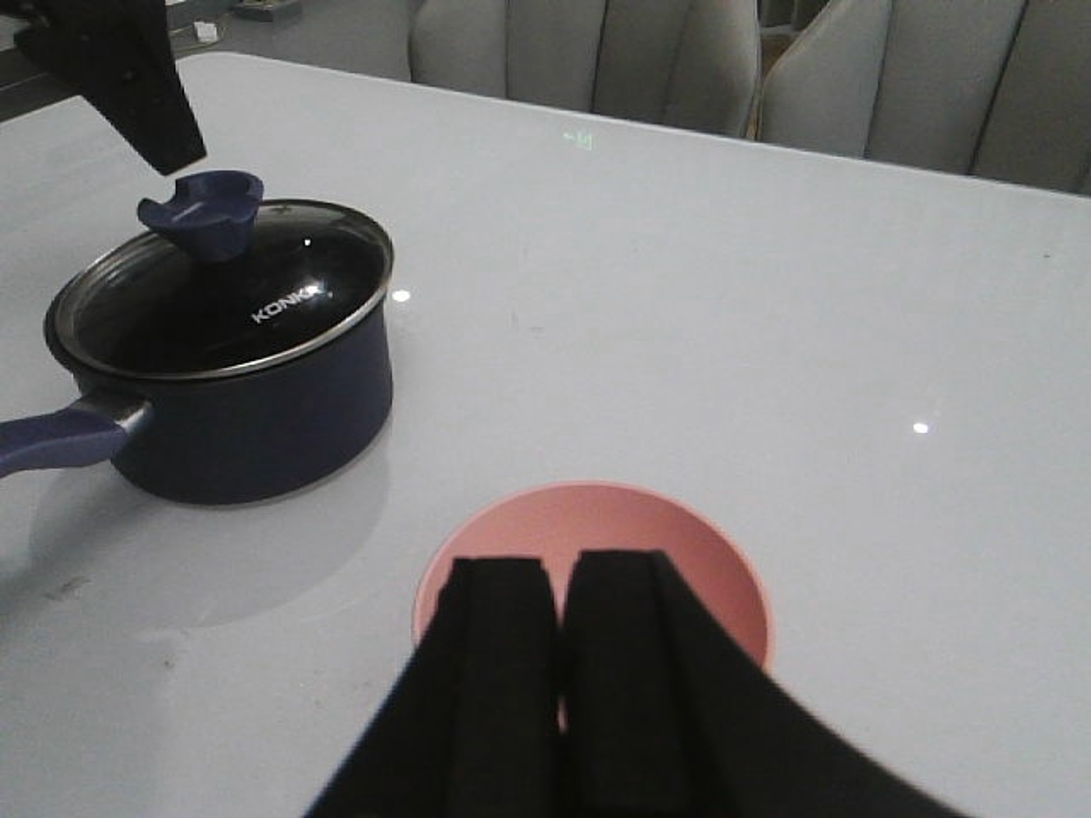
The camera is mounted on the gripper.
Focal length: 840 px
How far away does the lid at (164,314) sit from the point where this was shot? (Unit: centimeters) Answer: ~42.0 cm
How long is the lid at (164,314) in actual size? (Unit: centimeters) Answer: ~17.2 cm
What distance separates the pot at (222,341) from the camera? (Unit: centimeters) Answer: ~40.0 cm
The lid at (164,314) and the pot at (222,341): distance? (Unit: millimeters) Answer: ~44 mm
